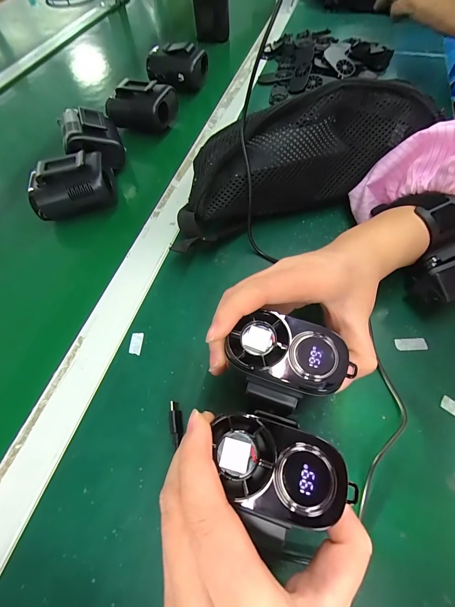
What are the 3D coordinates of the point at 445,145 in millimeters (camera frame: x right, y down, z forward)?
(181, -131, 232)

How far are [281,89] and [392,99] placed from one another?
0.249 meters

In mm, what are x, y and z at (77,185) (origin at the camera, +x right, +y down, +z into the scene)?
(-158, -124, 295)

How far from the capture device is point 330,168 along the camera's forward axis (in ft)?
0.919

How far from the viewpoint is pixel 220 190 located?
26.6 cm

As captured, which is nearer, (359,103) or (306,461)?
(306,461)

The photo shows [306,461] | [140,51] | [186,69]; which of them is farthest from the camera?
[140,51]

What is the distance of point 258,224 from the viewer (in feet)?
0.959

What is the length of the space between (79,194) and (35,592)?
1.053 ft

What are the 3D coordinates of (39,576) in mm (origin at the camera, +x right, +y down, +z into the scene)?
(-115, 167, 171)

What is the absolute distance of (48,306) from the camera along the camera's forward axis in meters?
0.730

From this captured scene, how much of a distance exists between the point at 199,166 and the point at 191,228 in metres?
0.060

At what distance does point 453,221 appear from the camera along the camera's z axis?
0.218 m

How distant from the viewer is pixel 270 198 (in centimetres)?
28.0

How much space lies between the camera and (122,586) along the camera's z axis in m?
0.168

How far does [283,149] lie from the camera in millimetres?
254

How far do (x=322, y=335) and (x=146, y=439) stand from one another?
14.9cm

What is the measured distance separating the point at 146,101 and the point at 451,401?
463mm

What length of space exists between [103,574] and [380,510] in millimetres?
177

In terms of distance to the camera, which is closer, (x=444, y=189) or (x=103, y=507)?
(x=103, y=507)

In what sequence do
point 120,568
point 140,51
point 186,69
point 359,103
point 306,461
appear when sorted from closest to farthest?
point 306,461 → point 120,568 → point 359,103 → point 186,69 → point 140,51

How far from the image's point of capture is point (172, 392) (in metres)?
0.222
